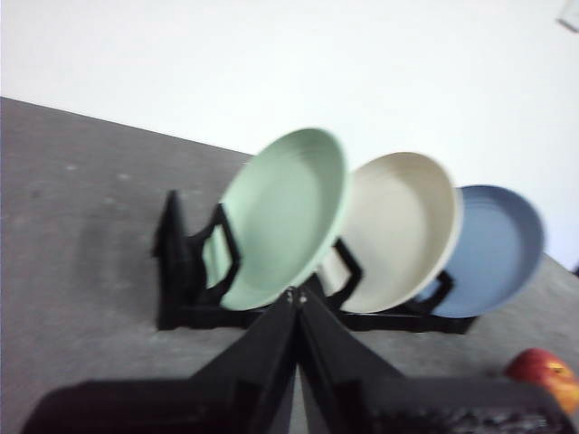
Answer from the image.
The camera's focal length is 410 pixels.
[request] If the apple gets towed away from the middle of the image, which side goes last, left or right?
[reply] left
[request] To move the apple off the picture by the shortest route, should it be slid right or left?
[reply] right
